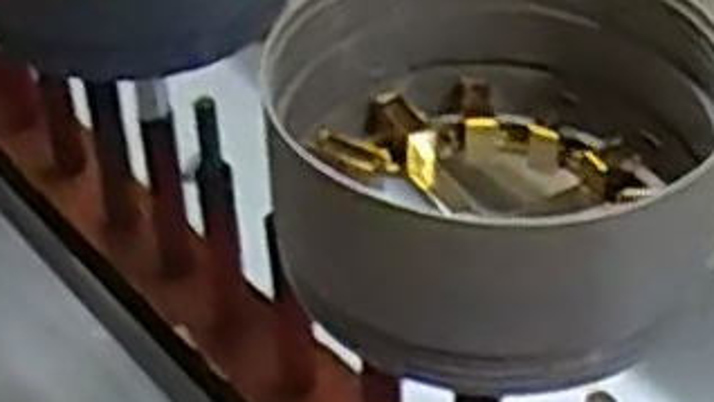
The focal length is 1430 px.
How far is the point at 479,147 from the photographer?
0.494 m

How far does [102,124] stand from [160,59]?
0.189 meters

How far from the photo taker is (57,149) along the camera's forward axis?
30.52 inches

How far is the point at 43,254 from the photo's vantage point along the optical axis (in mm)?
750

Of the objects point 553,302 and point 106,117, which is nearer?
point 553,302

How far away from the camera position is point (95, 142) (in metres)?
0.735

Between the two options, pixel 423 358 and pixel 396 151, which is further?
pixel 396 151

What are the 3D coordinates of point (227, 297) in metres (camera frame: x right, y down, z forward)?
(-0.060, 0.045, 0.667)

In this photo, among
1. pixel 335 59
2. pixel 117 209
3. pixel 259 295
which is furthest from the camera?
pixel 117 209

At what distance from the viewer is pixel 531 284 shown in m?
0.397

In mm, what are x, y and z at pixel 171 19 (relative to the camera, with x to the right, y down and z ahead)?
(-69, -68, 526)

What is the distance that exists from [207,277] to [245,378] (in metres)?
0.065

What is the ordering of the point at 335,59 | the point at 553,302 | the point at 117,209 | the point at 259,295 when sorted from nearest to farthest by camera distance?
the point at 553,302, the point at 335,59, the point at 259,295, the point at 117,209

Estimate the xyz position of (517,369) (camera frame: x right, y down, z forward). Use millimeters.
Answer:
(45, 47, 410)

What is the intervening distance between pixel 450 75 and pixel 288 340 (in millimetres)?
182

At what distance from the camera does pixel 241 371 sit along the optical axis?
2.091 ft

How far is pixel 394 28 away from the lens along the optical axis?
470 mm

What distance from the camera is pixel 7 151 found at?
79.7 cm

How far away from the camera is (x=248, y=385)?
631 millimetres

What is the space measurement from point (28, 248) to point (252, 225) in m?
0.189

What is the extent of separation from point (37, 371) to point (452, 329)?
0.335 m

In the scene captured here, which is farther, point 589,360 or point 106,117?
point 106,117
